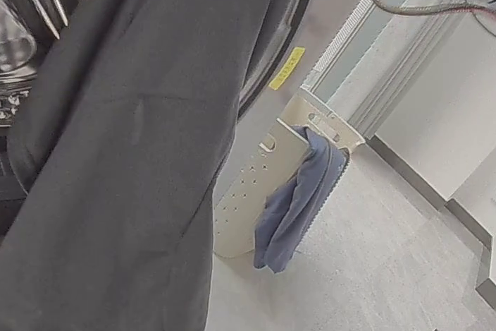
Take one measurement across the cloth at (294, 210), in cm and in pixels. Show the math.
True size ~ 28.5 cm
Opposite edges: (269, 267), (326, 138)
Size in pixels = sqrt((326 - 269)**2 + (267 - 138)**2) = 141 px
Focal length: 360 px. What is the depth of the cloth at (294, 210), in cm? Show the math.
Depth = focal length * true size / size in pixels = 360 * 28.5 / 141 = 72.8 cm
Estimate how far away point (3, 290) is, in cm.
23.5
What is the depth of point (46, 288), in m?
0.238
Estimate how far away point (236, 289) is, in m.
0.784
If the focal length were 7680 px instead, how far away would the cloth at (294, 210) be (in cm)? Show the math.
Depth = focal length * true size / size in pixels = 7680 * 28.5 / 141 = 1552.3 cm
